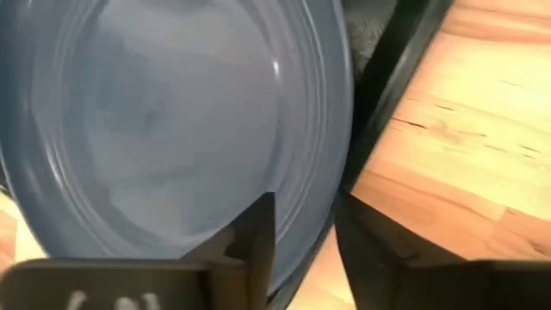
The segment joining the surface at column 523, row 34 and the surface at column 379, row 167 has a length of 8.5 centimetres.
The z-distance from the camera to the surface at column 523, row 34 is 12.3 centimetres.
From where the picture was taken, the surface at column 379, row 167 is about 14.8 centimetres away.
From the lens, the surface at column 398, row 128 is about 14.3 centimetres away.
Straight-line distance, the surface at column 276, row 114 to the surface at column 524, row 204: 12.5 centimetres.
